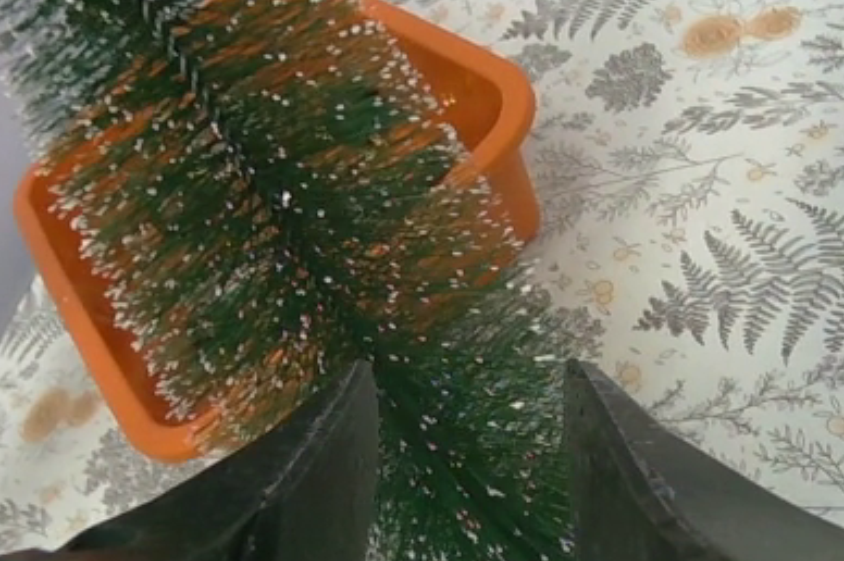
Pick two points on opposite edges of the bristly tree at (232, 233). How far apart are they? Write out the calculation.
Actual span ≈ 10.0 cm
Endpoints: (113, 302), (438, 116)
Span in pixels = √((438 - 113)² + (302 - 116)²) = 374 px
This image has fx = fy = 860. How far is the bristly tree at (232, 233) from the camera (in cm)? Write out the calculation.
Distance from the camera = focal length × actual span / span in pixels = 860 × 10.0 / 374 = 23.0 cm
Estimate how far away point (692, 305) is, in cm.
45.6
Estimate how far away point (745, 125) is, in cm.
50.9
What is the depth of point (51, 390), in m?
0.669
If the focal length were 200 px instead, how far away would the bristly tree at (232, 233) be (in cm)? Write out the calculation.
Distance from the camera = focal length × actual span / span in pixels = 200 × 10.0 / 374 = 5.3 cm
